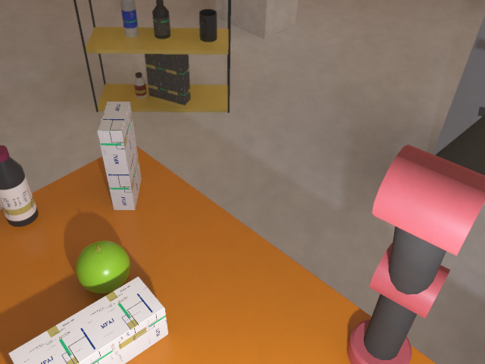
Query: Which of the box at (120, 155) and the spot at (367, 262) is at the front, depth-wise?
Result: The box at (120, 155).
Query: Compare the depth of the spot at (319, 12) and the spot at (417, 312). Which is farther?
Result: The spot at (319, 12).
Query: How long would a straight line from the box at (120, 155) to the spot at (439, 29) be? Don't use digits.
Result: Nine feet.
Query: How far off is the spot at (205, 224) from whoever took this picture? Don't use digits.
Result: Three feet.
